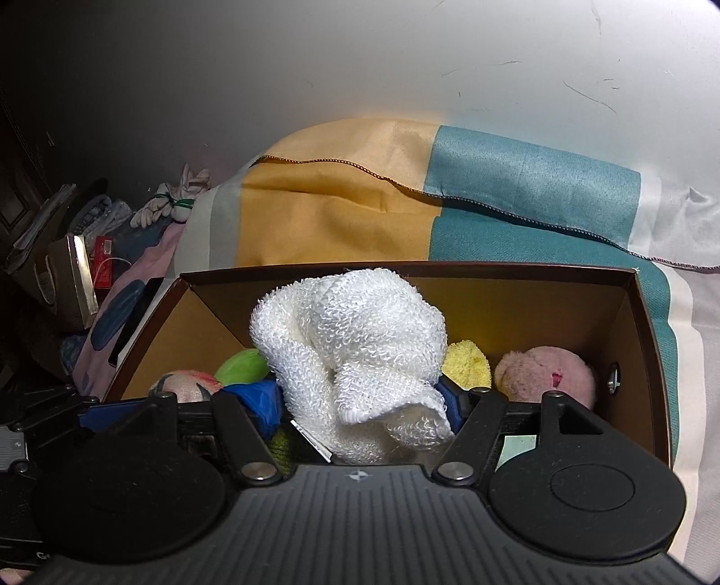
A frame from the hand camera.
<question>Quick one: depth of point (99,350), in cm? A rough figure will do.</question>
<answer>That's 45cm.</answer>
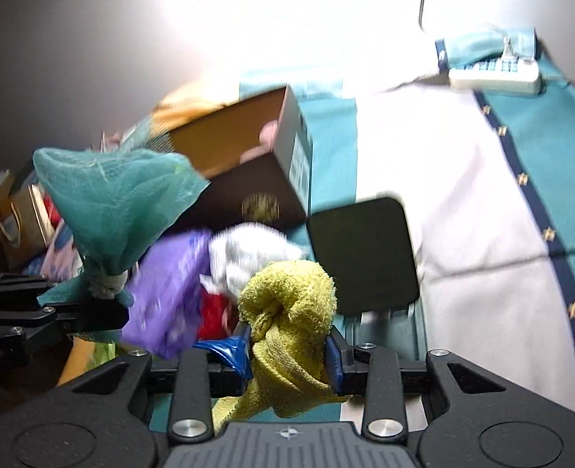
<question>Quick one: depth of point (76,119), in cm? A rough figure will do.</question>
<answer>That's 90cm.</answer>
